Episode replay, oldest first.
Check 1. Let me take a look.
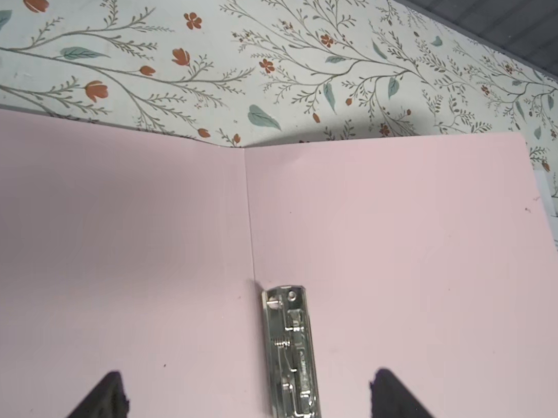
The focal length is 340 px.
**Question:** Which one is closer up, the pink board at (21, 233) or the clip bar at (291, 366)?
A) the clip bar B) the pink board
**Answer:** B

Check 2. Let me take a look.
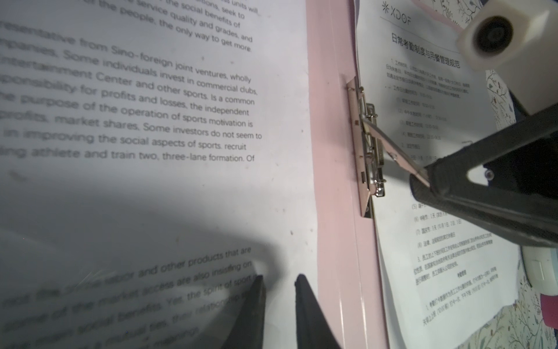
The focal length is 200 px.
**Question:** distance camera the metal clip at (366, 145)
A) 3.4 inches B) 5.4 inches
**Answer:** B

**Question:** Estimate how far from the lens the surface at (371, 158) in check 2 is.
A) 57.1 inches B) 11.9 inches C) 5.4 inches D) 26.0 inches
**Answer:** C

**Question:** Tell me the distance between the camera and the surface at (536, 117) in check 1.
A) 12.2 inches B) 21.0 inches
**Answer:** B

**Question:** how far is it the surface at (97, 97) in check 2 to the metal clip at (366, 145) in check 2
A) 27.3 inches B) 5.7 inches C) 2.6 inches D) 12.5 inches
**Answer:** B

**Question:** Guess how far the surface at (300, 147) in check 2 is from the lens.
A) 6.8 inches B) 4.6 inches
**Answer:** B

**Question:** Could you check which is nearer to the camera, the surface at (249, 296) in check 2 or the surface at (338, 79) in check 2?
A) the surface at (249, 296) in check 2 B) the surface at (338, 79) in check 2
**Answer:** A

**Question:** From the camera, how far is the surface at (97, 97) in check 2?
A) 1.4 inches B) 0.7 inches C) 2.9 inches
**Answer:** C

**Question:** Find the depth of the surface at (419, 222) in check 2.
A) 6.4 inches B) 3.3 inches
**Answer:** A

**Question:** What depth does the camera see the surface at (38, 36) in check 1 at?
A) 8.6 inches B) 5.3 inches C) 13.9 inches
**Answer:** A

